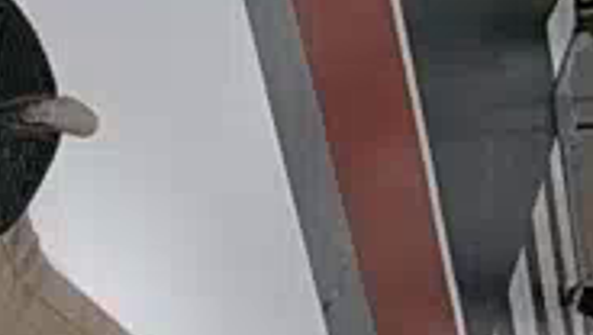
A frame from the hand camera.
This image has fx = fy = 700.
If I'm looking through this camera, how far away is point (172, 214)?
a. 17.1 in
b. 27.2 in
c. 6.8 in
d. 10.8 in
a
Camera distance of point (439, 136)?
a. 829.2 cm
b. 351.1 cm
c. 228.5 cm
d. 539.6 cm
b
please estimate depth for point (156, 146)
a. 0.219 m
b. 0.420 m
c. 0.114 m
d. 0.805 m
b
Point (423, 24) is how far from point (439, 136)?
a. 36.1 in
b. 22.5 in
b
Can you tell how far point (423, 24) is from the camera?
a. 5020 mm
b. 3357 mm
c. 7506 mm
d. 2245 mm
b
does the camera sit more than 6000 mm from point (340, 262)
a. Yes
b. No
b
